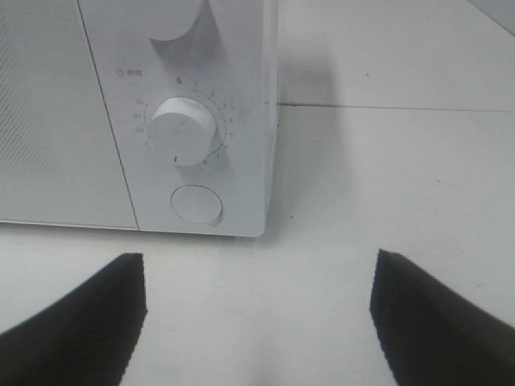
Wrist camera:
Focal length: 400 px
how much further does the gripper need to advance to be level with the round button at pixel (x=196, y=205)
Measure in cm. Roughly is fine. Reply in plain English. The forward distance from the fingertips along the gripper's pointing direction to the round button at pixel (x=196, y=205) is 15cm.
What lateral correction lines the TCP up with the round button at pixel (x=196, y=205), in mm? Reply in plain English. The side offset from the fingertips to the round button at pixel (x=196, y=205) works out to 40mm to the left.
